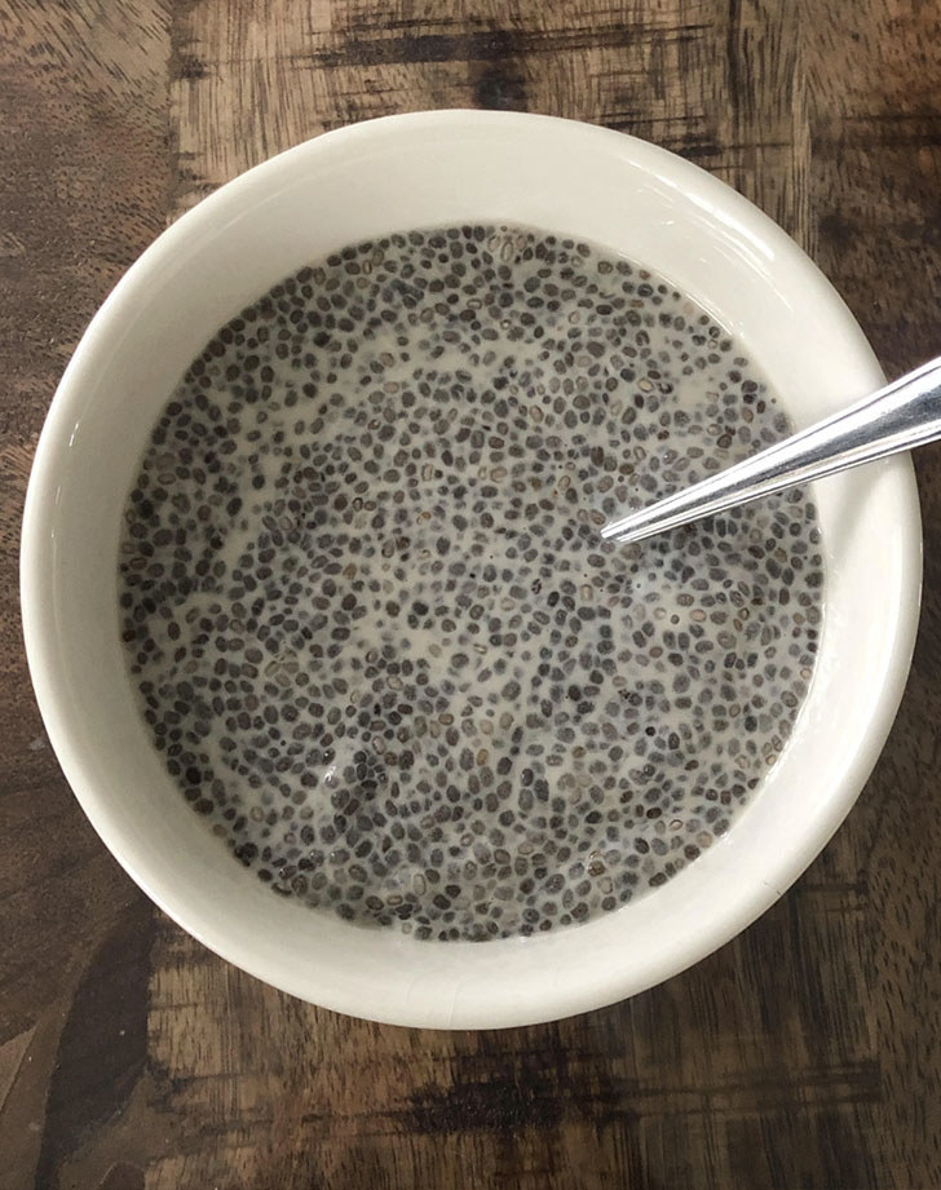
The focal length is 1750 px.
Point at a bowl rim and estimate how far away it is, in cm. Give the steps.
Pixel: (47, 548)
Edges: (34, 470), (913, 645)
Apparent size = √((913 - 34)² + (645 - 470)²) = 896 px
Physical size ≈ 11.7 cm
Distance = focal length · physical size / apparent size = 1750 · 11.7 / 896 = 22.9 cm
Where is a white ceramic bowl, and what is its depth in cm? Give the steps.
Pixel: (300, 234)
Edges: (449, 1022), (468, 111)
Apparent size = √((468 - 449)² + (1022 - 111)²) = 911 px
Physical size ≈ 12.2 cm
Distance = focal length · physical size / apparent size = 1750 · 12.2 / 911 = 23.4 cm
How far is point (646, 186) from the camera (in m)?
0.24
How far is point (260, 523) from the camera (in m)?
0.24
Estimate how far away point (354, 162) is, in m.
0.23
